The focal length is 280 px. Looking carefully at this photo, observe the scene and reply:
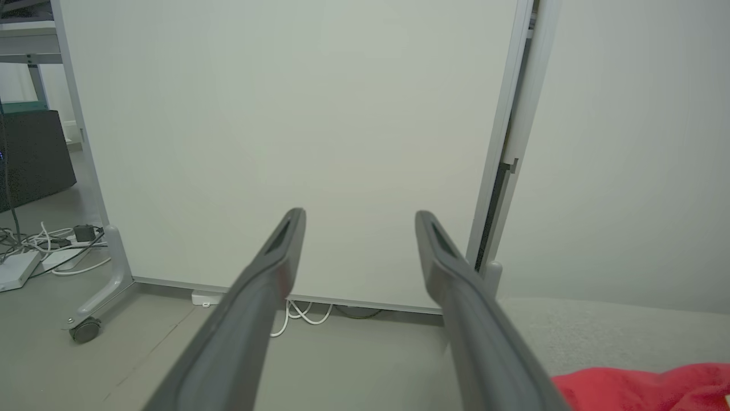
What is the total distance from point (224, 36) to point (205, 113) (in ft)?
0.554

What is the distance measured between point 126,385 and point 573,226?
1075 mm

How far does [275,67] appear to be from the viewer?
57.2 cm

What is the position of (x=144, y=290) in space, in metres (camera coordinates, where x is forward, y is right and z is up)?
(0.872, -0.699, -0.280)

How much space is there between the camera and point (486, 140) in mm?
588

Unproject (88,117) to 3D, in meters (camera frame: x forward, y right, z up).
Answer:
(0.646, -0.663, 0.208)

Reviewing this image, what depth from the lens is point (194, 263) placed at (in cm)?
77.5

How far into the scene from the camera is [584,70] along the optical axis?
0.517 metres

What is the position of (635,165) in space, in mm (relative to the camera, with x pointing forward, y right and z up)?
(567, 582, 79)

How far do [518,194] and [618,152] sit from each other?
0.699 feet

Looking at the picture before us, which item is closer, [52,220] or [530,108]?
[530,108]

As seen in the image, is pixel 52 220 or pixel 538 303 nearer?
pixel 538 303

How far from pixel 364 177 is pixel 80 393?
2.557ft

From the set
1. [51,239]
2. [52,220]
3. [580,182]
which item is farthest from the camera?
[52,220]

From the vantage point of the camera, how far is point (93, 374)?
1.969 ft

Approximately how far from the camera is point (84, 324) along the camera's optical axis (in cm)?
66.8

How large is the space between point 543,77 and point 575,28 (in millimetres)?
97

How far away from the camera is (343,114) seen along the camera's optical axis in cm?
59.5

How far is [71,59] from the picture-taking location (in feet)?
1.962

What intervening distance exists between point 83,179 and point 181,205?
1858 mm

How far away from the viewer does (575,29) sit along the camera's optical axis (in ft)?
1.624

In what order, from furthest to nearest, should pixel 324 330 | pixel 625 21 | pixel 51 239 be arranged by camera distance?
1. pixel 51 239
2. pixel 324 330
3. pixel 625 21

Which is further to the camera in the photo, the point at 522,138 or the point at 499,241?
the point at 499,241
